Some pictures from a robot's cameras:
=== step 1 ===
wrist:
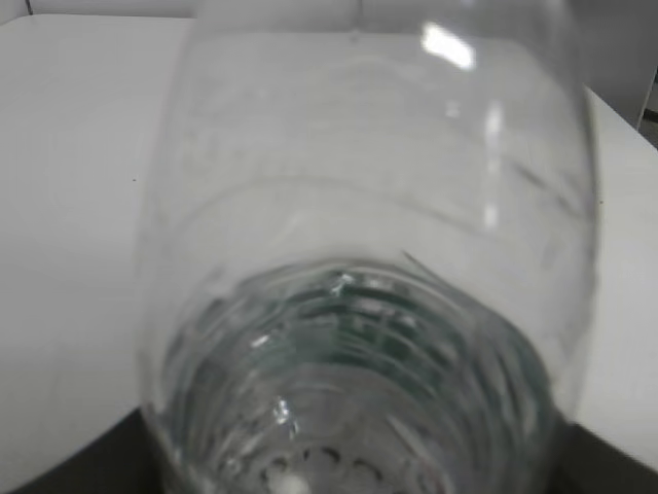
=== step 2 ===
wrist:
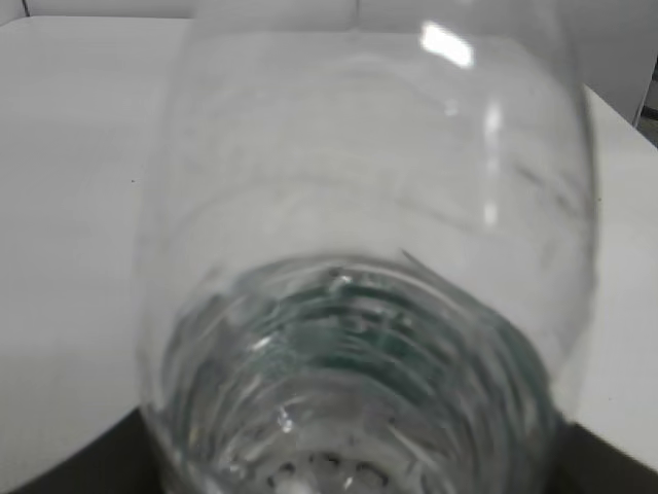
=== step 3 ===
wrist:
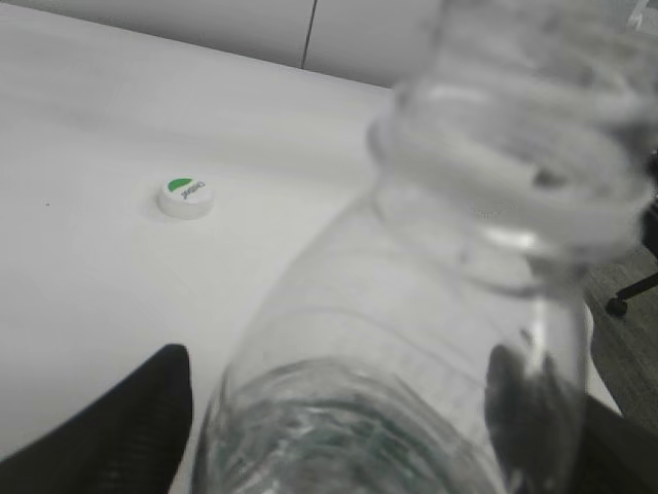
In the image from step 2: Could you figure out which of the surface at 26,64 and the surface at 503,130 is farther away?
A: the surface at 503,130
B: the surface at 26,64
B
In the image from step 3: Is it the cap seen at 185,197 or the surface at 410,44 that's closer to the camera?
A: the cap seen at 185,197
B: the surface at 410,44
A
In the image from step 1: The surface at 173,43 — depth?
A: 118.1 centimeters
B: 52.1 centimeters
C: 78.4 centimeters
B
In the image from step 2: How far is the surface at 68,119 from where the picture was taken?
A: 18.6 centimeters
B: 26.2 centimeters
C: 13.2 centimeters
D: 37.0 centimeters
D
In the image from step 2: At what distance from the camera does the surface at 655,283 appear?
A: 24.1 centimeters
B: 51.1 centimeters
A
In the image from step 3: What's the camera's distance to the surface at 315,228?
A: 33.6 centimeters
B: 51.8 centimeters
A
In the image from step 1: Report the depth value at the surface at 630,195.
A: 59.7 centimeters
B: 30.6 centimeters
B
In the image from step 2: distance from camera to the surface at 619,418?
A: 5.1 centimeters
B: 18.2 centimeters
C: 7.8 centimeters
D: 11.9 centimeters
B
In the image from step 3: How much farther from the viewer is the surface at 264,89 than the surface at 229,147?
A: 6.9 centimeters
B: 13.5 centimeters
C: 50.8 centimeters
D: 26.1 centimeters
B
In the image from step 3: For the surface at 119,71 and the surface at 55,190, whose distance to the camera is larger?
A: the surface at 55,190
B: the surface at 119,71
B
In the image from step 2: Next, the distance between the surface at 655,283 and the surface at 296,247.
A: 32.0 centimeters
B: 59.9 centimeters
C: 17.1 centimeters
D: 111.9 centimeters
C
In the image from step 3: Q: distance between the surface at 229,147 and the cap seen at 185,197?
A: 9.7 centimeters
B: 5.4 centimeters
A
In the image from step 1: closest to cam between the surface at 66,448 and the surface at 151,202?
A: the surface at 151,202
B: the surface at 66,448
B
